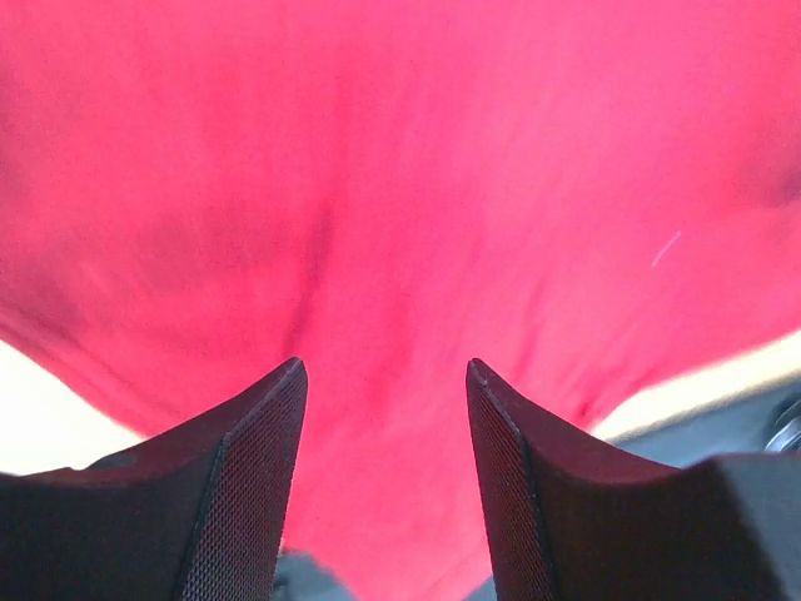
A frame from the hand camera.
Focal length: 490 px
Operator: What distance along the pointing axis separates the jaws from the red cloth at (391, 190)? Reply in plain English.
Robot: Around 84 mm forward.
